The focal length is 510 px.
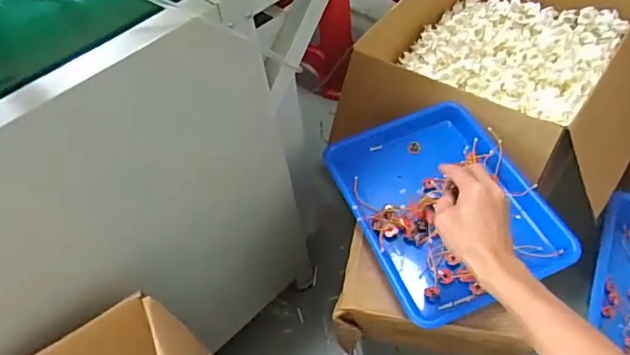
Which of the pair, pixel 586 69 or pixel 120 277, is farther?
pixel 586 69

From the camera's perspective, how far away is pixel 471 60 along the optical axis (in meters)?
1.158

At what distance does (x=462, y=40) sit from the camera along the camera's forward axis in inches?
46.14

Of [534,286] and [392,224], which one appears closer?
[534,286]

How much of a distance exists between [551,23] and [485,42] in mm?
158

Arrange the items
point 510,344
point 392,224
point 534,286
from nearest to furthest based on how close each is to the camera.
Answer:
point 534,286 < point 510,344 < point 392,224

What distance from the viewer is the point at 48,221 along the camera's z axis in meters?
0.796

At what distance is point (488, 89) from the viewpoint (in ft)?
3.705

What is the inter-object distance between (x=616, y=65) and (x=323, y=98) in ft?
2.295

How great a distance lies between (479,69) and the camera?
1.172 m

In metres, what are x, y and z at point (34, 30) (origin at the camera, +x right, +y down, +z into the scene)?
(-0.289, -0.152, 0.534)

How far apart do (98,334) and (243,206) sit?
0.995 feet

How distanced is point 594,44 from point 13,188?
3.864ft

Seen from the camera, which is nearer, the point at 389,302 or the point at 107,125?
the point at 389,302

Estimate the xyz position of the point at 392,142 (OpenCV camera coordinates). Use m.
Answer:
(0.126, -0.056, 0.832)

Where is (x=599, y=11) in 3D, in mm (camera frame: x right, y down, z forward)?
(635, -369, 1132)

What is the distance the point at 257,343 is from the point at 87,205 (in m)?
0.395

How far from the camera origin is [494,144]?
77.2 cm

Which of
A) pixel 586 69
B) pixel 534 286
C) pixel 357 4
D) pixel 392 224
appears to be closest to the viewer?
pixel 534 286

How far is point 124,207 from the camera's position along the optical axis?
0.852 metres

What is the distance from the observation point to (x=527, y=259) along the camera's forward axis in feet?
2.329

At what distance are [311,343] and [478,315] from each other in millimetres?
430

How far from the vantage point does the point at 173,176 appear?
876 mm
